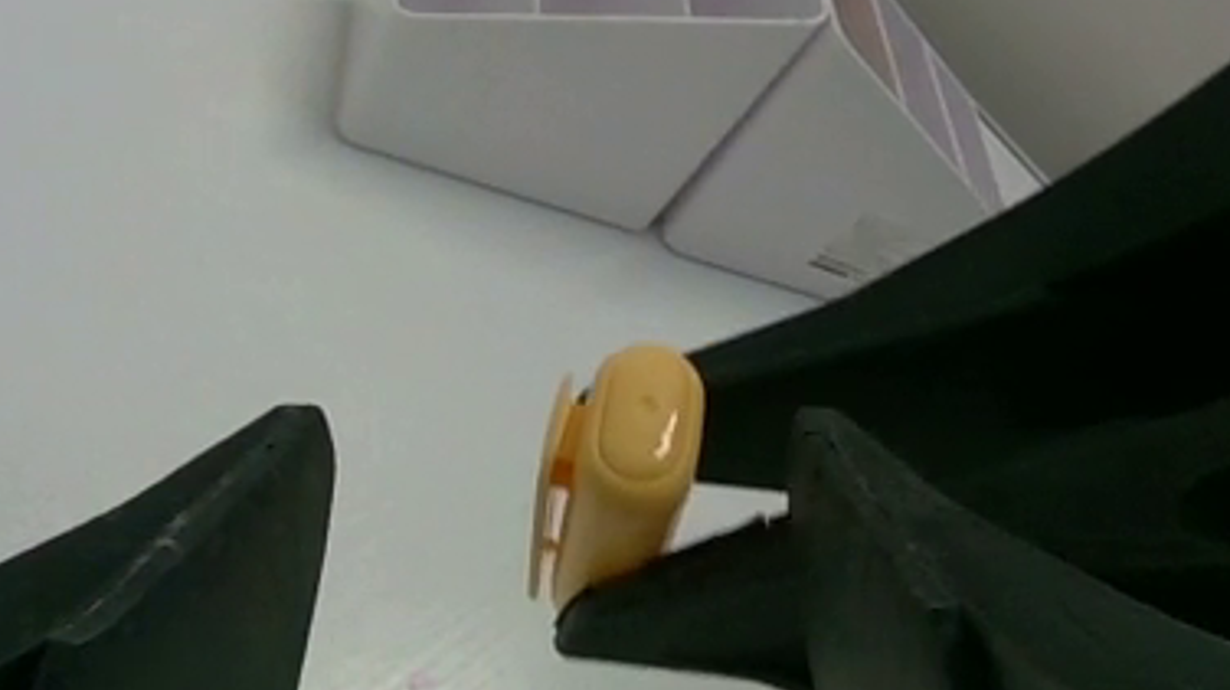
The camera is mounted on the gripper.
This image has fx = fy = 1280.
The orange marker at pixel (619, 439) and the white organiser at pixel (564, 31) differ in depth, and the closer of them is the orange marker.
